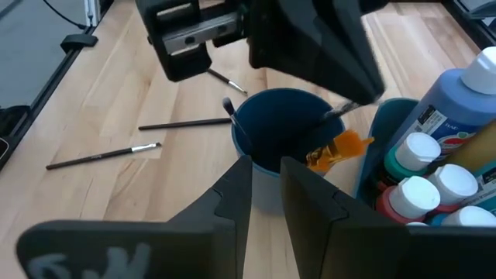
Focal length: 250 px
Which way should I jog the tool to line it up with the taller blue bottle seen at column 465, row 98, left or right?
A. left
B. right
B
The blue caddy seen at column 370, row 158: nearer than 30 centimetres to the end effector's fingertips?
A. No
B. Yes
B
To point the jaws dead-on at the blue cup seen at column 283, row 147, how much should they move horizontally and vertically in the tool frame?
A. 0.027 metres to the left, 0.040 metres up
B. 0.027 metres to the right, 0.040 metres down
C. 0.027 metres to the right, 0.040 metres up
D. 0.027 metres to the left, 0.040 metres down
B
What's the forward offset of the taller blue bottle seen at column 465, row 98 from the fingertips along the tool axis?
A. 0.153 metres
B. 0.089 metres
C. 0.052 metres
B
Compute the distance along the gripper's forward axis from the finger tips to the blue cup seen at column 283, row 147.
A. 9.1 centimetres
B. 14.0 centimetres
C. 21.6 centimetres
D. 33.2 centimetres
B
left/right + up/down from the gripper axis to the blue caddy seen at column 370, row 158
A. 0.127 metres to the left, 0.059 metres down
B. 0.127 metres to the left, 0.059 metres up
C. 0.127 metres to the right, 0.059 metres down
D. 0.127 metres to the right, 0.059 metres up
C
